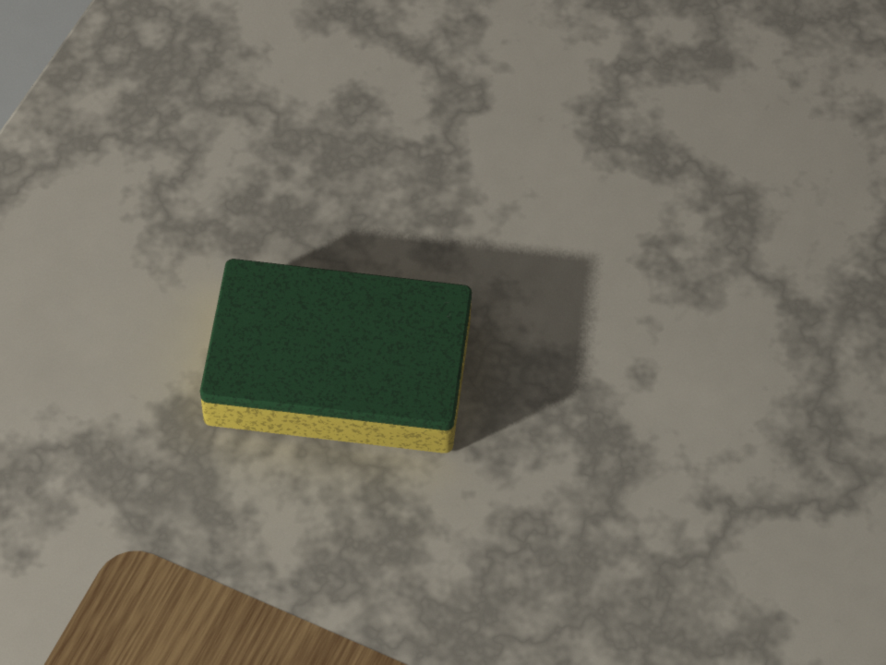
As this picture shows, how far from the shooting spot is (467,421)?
38.45 inches

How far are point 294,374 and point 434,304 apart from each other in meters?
0.063

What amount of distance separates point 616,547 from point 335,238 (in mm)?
179

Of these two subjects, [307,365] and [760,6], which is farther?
[760,6]

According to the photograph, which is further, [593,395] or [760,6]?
[760,6]

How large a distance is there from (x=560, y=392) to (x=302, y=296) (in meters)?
0.110

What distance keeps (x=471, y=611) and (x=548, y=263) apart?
16.0 cm

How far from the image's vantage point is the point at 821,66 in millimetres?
1071

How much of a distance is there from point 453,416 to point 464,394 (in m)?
0.035

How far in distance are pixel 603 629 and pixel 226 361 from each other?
0.178 metres

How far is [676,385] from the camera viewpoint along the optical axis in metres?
0.987

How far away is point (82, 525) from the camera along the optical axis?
0.950 m

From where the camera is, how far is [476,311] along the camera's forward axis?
3.291 feet

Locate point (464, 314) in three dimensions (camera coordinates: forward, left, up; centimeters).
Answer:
(97.2, -0.9, 0.7)

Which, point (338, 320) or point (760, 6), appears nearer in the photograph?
point (338, 320)

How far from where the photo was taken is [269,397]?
3.121 feet

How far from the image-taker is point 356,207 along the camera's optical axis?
3.374 ft

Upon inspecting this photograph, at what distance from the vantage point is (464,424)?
3.202 feet

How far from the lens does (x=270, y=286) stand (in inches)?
38.48

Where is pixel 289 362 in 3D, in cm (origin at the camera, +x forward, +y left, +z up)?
(96.0, 6.0, -1.2)

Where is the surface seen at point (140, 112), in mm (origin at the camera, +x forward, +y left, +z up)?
(1052, 129, 94)
